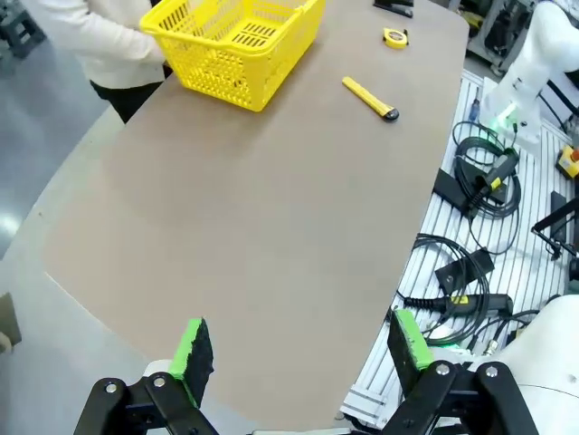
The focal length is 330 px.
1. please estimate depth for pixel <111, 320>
around 459 mm
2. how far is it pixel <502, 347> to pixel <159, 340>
around 690 mm
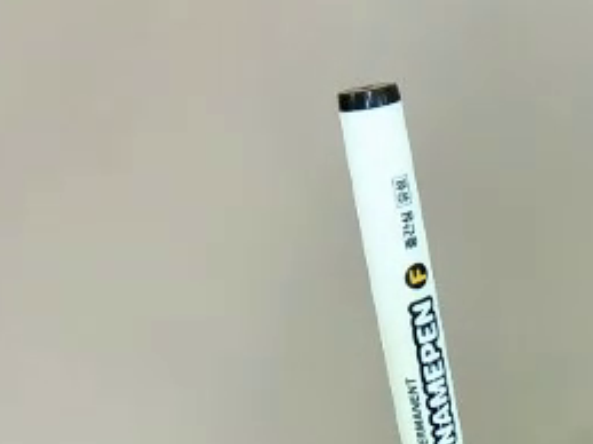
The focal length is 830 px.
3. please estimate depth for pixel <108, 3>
around 404 mm
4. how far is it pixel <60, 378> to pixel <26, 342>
around 30 mm
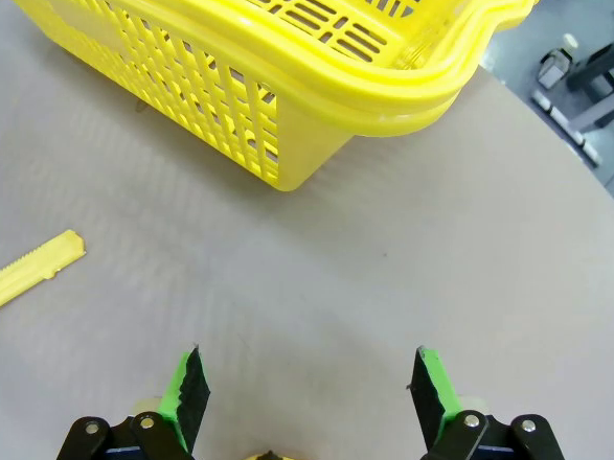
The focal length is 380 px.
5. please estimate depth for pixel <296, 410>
around 234 mm
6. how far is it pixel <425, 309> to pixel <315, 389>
around 96 mm
